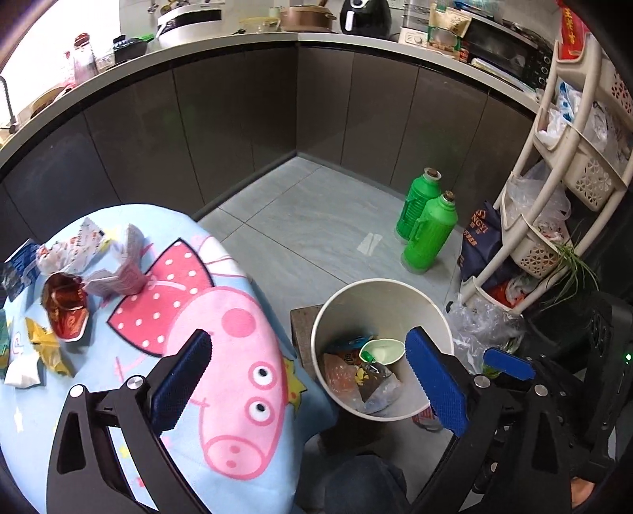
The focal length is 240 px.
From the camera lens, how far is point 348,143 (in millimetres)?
1160

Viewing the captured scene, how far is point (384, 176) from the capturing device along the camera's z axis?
1.17 meters

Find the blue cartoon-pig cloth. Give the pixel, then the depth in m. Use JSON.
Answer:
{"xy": [222, 316], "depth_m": 0.195}

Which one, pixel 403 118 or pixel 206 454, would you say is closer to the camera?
pixel 206 454

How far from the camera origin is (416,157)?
987 mm

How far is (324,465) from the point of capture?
533 mm

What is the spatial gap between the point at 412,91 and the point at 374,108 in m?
0.22

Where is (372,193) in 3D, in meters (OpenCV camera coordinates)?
(0.328, -0.382, 1.224)

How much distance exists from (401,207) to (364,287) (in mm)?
980

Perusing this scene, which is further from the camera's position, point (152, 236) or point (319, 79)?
point (319, 79)

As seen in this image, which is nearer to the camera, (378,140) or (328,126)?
(378,140)

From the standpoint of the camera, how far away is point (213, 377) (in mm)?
164

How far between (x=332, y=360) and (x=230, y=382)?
0.848 ft

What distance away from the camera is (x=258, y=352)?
18.1cm

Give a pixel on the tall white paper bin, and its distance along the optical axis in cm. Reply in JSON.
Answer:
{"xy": [422, 313], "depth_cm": 33.8}

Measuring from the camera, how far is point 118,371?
154 mm

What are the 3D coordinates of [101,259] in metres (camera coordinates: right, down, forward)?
(-0.267, -0.008, 0.225)

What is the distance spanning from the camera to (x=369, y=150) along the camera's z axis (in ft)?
3.65

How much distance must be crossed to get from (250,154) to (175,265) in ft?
3.48

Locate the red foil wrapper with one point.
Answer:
(65, 312)
